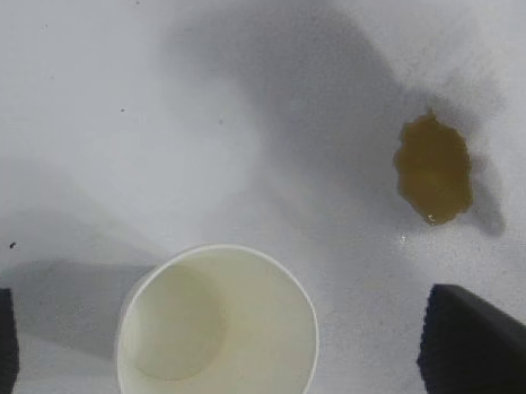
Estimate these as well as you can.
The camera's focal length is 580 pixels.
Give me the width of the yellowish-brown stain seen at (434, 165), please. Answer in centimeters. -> Close to 3.8 centimeters.
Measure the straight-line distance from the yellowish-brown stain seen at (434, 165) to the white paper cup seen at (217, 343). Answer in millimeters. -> Roughly 138 millimeters.
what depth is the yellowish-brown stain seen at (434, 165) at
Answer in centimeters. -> 29.2 centimeters.
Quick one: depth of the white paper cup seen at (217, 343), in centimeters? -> I'd say 25.7 centimeters.
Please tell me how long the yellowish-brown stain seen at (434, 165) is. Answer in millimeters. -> around 55 millimeters
